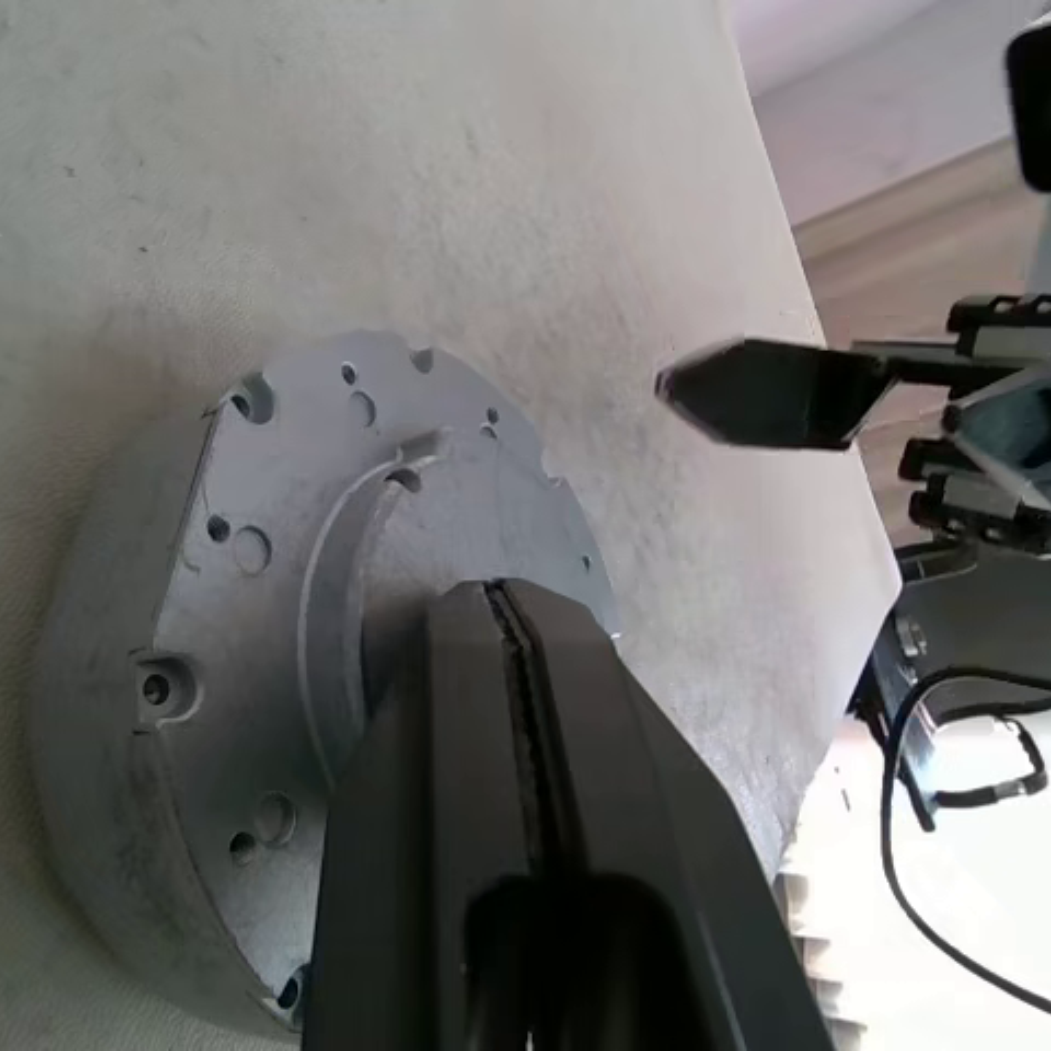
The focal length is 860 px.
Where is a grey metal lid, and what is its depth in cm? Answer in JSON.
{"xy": [351, 471], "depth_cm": 11.4}
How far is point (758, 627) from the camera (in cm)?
34.8
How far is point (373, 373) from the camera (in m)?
0.123
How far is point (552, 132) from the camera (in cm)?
29.6
